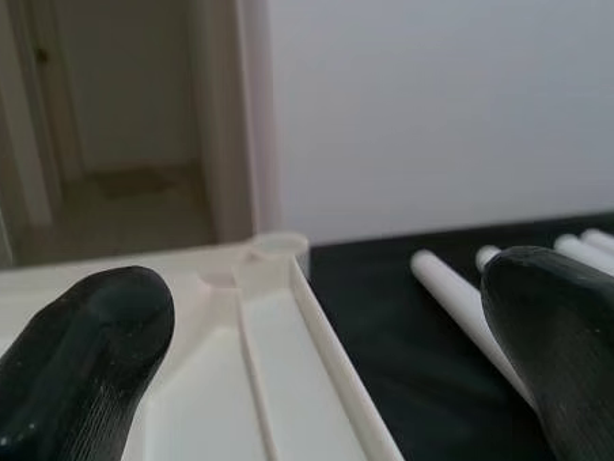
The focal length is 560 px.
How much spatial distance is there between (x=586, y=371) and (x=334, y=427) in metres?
0.230

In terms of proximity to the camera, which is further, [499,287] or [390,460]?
[390,460]

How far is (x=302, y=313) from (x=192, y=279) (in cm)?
8.6

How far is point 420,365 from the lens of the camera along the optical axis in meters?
0.361

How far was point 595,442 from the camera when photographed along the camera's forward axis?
0.073 metres

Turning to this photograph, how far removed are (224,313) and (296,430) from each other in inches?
5.19

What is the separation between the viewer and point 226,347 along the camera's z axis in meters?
0.369

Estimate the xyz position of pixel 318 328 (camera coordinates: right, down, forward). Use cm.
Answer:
(0.7, 6.3, 36.0)

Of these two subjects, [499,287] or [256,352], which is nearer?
[499,287]

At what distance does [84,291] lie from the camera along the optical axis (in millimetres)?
79

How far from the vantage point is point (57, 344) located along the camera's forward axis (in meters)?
0.067

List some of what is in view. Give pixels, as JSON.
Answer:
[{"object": "doorway", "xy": [110, 99]}]

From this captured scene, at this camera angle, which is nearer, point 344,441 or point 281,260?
point 344,441

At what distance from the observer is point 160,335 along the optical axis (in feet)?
0.296

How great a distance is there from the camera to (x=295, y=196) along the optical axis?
2.281ft

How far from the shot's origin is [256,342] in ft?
1.197

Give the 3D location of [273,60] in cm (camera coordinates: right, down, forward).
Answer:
(-3.9, -19.6, 63.2)
